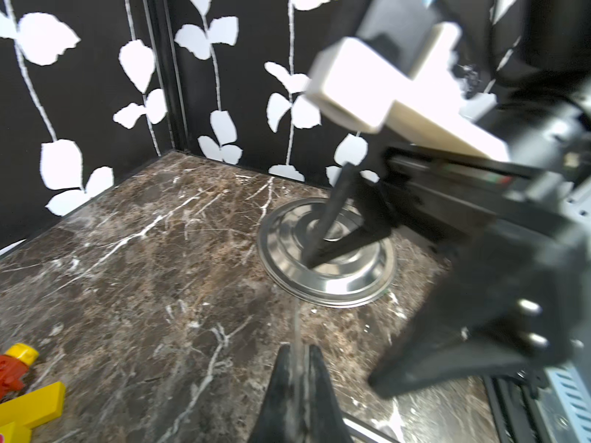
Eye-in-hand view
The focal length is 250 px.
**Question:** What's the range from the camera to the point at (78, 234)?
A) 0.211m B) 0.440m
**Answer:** B)

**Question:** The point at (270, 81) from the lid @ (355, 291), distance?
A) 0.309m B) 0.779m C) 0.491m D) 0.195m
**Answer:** C)

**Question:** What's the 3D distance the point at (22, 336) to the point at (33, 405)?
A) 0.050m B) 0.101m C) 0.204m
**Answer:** B)

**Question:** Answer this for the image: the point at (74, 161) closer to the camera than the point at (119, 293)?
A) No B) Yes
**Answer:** A)

